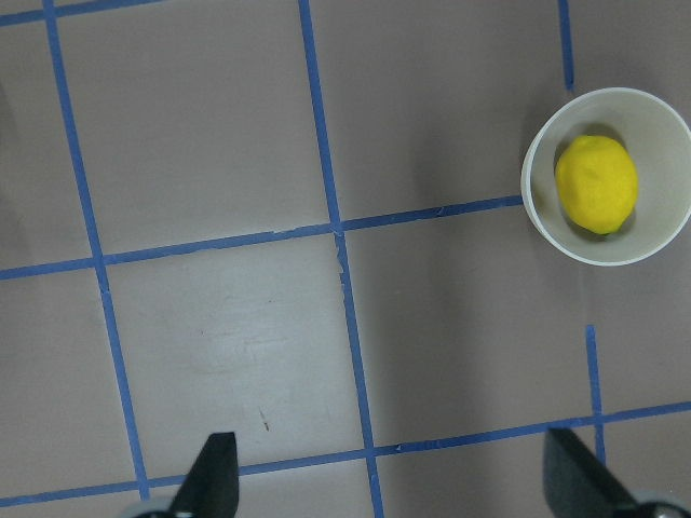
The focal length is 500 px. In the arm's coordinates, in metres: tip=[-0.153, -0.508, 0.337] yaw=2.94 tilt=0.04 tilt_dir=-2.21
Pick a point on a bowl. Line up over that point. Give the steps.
Bowl: pixel (629, 116)
Going straight down, the gripper lands at: (357, 293)
Gap right in the picture ≈ 0.250 m
Gap up in the picture ≈ 0.161 m
Picture right, in the arm's axes = (cos(yaw), sin(yaw)) = (cos(2.94), sin(2.94)) = (-0.980, 0.200)
Picture up, in the arm's axes = (-sin(yaw), cos(yaw)) = (-0.200, -0.980)
Move = gap right × picture right + gap up × picture up = 0.250 × (-0.980, 0.200) + 0.161 × (-0.200, -0.980) = (-0.277, -0.108) m
Goal = tip + move = (-0.153, -0.508) + (-0.277, -0.108) = (-0.430, -0.616) m
Distance to move = √((-0.277)² + (-0.108)²) = 0.297 m
Lined up before the move (within 0.02 m)? 0.297 ≥ 0.02, so no
